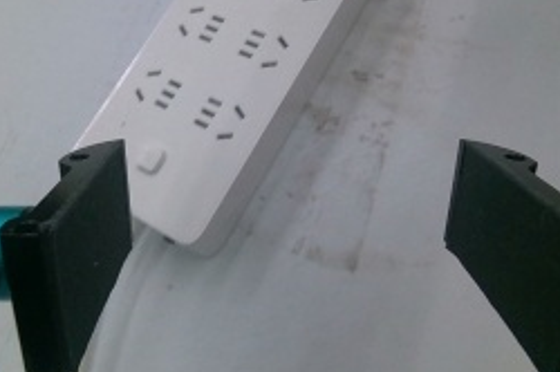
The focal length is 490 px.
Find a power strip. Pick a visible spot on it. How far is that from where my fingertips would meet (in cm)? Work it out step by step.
Where the fingertips would meet: at (288, 198), depth ~ 11.4 cm
Power strip: at (202, 110), depth ~ 23.7 cm
Forward = object depth - fingertip depth = 23.7 - 11.4 = 12.3 cm
Right of the fingertips ~ -3.1 cm
Down from the fingertips ~ -3.4 cm
Total distance = sqrt(forward**2 + right**2 + down**2) = sqrt(12.3**2 + (-3.1)**2 + (-3.4)**2) = 13.1 cm
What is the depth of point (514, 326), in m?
0.089
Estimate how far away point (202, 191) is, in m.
0.222
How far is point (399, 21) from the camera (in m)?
0.262
